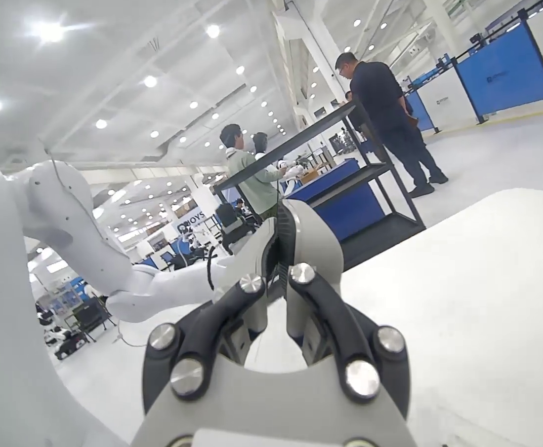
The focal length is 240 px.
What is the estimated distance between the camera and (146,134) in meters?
5.342

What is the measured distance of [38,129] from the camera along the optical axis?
12.073 feet

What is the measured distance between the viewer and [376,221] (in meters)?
1.495

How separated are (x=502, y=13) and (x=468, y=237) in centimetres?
593.6

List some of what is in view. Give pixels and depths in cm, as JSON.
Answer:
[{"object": "bench", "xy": [468, 289], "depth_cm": 35.4}]

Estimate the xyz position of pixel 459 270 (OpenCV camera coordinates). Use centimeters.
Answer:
(33.0, 8.1, 40.2)

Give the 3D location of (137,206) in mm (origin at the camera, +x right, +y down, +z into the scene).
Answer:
(-3317, -422, 5863)

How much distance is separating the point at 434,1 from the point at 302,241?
5.481 m

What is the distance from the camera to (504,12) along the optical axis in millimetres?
3450

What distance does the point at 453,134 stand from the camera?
4.007m

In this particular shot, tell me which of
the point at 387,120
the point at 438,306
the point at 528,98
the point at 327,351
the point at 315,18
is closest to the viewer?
the point at 327,351

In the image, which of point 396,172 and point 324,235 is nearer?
point 324,235

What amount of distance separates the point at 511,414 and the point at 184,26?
518.6 cm

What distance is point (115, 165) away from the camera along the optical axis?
535.2 cm

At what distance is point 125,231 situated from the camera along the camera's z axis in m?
5.821

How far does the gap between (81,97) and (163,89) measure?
1.455 metres

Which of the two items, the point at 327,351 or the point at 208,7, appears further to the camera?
the point at 208,7

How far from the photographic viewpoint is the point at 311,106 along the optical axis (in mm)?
6341
